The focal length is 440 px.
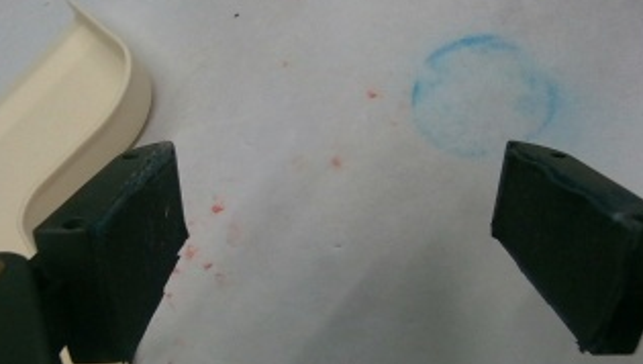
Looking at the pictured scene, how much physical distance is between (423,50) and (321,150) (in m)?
0.053

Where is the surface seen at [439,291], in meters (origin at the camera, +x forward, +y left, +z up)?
(0.125, -0.034, -0.031)

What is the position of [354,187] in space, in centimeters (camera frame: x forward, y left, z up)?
(14.8, -1.1, -0.2)

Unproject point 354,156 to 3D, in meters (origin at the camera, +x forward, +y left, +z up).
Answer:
(0.153, -0.011, 0.009)

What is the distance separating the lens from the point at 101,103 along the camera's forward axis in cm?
20.3

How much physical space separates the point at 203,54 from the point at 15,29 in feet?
0.474

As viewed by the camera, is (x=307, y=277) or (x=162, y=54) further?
(x=162, y=54)

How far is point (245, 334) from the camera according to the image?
13.5 centimetres

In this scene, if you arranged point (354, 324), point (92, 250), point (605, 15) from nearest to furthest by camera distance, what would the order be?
point (92, 250), point (354, 324), point (605, 15)

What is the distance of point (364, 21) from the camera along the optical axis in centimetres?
18.1

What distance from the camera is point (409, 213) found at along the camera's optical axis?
0.453 ft

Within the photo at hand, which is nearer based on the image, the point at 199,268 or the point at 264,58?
the point at 199,268

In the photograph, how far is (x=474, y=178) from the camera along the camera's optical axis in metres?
0.137

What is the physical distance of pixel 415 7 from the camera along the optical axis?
0.176 m

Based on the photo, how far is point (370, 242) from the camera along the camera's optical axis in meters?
0.138

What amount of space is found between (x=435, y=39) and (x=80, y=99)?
0.532 feet

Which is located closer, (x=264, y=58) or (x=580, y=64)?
(x=580, y=64)

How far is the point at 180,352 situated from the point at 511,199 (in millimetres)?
108

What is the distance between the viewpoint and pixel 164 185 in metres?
0.097

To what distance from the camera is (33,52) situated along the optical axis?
0.244 metres

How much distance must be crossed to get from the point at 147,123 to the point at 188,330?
93 mm

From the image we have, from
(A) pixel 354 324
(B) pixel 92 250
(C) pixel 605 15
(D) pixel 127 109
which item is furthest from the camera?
(D) pixel 127 109

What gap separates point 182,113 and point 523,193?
0.141 meters
